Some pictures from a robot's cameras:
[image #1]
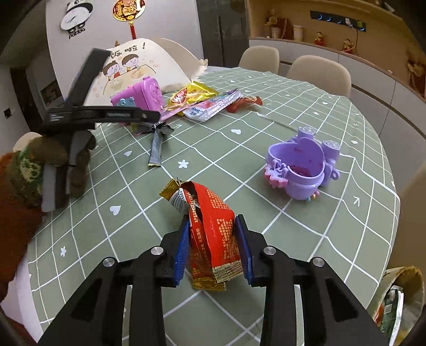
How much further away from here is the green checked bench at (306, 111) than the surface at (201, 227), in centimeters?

18.4 cm.

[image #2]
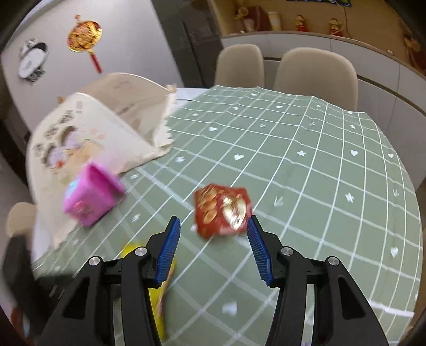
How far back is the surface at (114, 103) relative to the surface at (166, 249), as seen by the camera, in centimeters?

35.7 cm.

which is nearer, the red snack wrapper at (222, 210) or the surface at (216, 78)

The red snack wrapper at (222, 210).

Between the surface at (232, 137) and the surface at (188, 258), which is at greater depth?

The surface at (232, 137).

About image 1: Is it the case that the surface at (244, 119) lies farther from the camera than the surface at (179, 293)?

Yes.

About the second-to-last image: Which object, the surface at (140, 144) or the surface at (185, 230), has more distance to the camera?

The surface at (140, 144).

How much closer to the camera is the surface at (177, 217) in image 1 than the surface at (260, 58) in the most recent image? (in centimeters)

55.2 cm.

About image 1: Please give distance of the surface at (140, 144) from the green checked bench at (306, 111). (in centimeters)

32.9 cm.

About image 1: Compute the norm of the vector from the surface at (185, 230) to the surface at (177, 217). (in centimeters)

5.9 cm.

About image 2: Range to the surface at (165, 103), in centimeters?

50.6 cm.

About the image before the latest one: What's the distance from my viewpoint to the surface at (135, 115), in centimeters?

17.1 cm.

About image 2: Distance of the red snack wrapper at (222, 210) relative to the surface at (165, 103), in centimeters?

47.3 cm.

